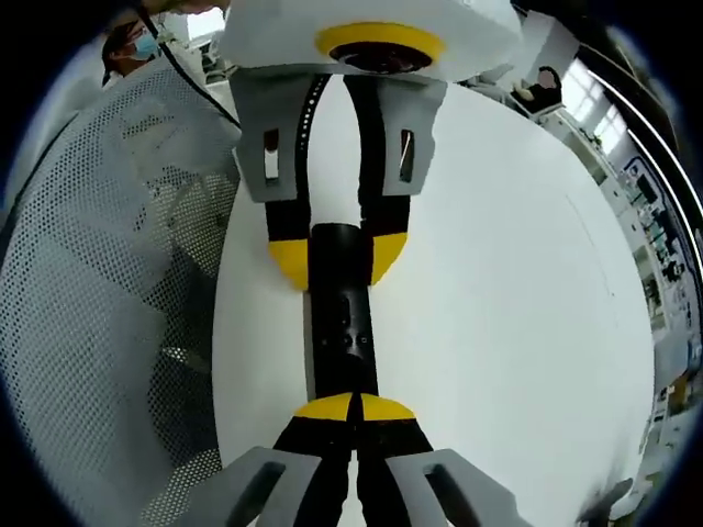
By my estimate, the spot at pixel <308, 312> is 15.4cm from the camera.
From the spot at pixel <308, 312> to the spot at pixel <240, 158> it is 10.5cm.
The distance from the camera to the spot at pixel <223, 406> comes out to 12.0cm.
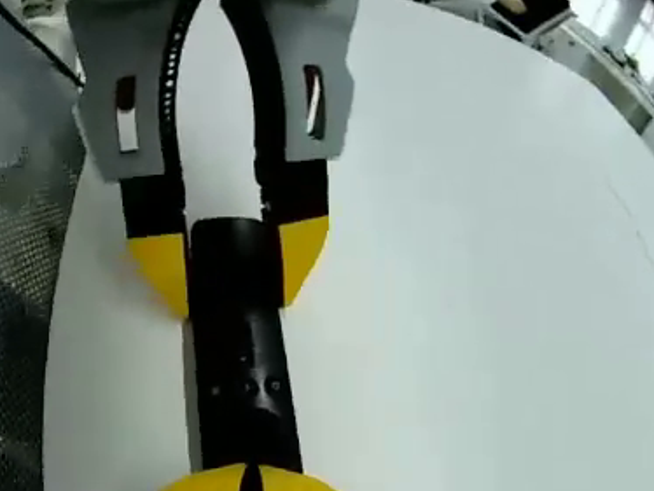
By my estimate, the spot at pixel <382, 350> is 17.2cm from the camera.
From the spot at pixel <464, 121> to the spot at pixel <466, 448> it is 28.9cm.
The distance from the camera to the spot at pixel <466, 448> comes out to 15.2cm.
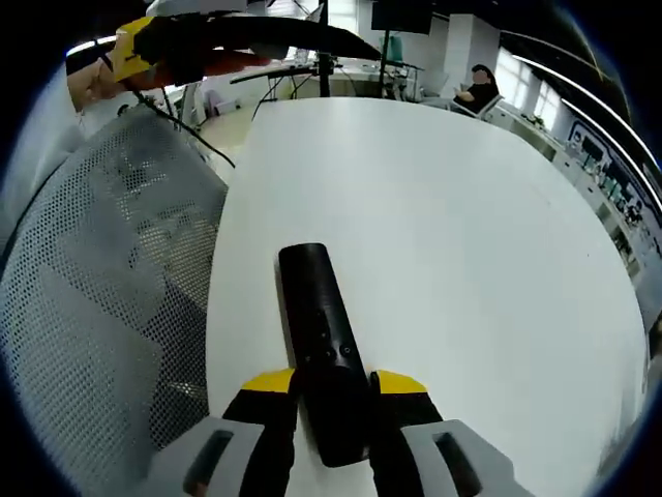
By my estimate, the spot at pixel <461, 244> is 19.0cm from the camera.
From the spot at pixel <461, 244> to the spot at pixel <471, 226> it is 3.9cm.
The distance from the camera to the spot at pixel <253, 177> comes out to 24.7cm.
